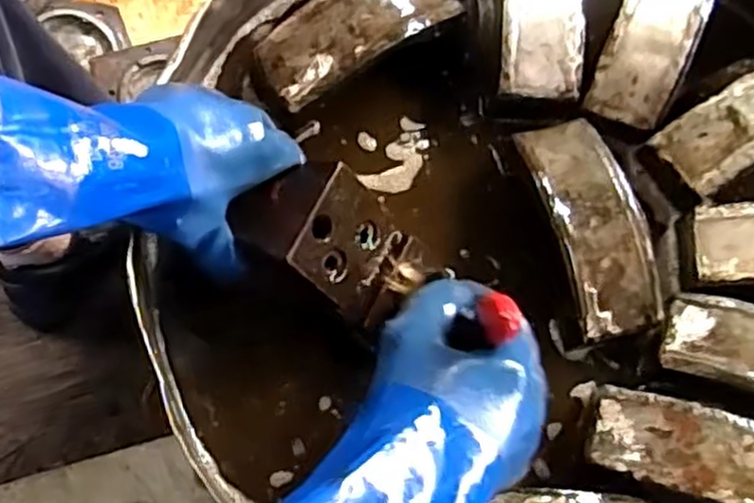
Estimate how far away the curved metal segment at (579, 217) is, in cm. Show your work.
Edge pixels: (559, 123), (634, 333)
True size ≈ 15.9 cm
Size in the image = √((634 − 559)² + (333 − 123)²) = 223 px
Focal length ≈ 750 px
Distance from the camera = focal length × true size ÷ size in the image = 750 × 15.9 ÷ 223 = 53.5 cm
